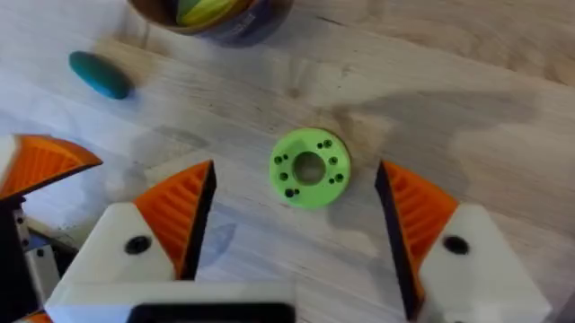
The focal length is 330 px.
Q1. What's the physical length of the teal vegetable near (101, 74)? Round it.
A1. 0.09 m end to end.

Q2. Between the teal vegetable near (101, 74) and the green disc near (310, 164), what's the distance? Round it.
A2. My estimate is 0.27 m.

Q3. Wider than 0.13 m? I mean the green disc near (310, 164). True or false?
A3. false

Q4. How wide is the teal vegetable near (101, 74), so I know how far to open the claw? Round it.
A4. Just about 0.04 m.

